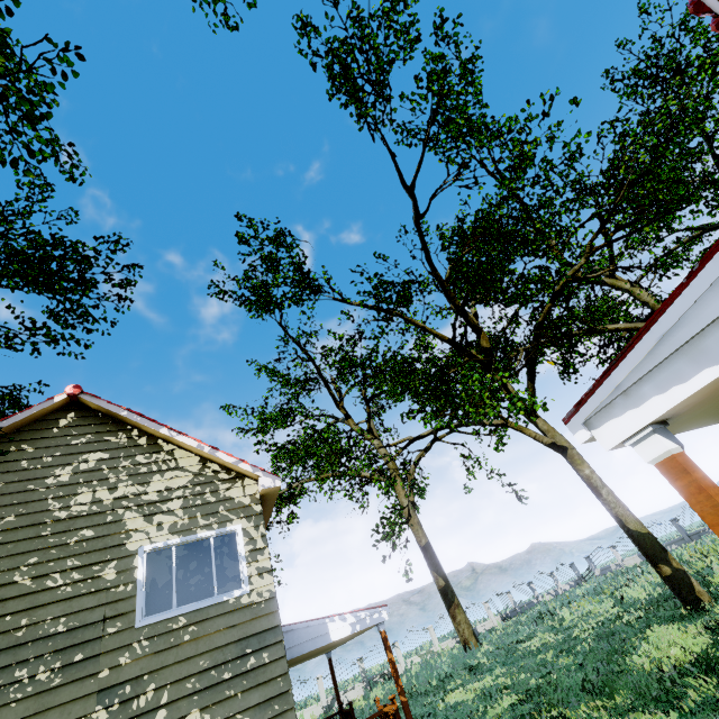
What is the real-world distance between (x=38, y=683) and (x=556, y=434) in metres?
16.9

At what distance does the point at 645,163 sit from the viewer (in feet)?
44.4

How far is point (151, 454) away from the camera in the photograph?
867 centimetres

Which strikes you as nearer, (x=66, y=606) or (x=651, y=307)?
(x=66, y=606)

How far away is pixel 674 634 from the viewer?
8.99m

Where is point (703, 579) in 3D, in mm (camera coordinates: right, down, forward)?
(13552, 8644, 14148)

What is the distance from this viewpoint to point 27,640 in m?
6.00

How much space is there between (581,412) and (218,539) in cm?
801

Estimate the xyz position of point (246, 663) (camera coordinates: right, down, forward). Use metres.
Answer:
(-2.08, 5.60, 6.63)

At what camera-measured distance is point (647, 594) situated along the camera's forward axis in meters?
16.0

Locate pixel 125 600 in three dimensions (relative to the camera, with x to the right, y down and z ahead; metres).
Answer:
(-4.38, 4.51, 6.72)

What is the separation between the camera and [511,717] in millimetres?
9016

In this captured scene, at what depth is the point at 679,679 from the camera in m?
7.20

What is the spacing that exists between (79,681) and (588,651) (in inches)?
564

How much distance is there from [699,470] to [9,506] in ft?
34.5

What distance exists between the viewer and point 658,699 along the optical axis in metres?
6.60

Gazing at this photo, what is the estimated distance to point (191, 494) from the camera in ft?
27.3

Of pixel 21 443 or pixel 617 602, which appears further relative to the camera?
pixel 617 602

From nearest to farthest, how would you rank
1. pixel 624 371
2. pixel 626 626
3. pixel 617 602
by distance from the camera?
pixel 624 371 → pixel 626 626 → pixel 617 602

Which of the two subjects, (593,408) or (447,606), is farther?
(447,606)

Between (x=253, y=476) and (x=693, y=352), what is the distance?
8829 millimetres

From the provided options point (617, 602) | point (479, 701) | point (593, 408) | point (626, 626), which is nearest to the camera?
point (593, 408)

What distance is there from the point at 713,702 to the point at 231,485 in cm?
952
